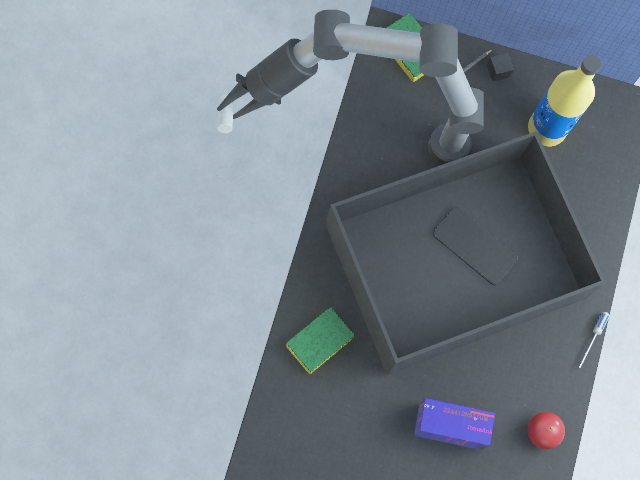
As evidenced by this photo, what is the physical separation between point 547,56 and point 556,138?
18.49 inches

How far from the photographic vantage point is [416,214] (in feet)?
7.544

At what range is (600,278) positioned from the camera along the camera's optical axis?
7.114ft

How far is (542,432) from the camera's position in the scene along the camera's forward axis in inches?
84.68

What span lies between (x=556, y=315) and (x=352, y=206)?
427mm

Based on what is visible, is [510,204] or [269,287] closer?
[510,204]

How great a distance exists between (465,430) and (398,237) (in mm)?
381

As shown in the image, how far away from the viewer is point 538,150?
2.240 meters

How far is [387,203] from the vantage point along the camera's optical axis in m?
2.290

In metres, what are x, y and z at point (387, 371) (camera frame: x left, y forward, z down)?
(-0.120, 2.200, 0.233)

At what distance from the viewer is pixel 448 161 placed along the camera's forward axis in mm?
2302

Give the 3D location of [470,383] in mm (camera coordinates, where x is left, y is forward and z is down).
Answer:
(-270, 2223, 257)

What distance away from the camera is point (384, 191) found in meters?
2.200

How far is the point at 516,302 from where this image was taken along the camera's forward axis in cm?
226.7

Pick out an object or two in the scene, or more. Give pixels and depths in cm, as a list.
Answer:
- block (500, 67): 235.6 cm
- sponge (320, 340): 219.7 cm

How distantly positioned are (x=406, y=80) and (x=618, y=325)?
102.4 cm

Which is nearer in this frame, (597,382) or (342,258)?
(342,258)
